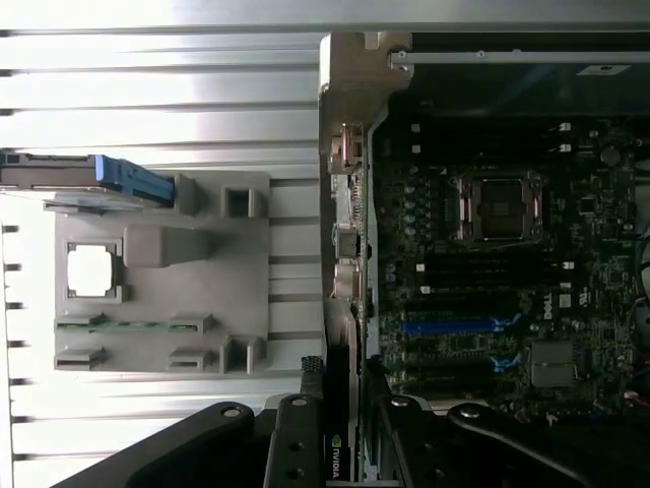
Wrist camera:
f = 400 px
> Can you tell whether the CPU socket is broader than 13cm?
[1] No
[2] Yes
1
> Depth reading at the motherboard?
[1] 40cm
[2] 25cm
1
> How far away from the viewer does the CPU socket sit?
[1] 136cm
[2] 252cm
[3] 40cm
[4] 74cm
3
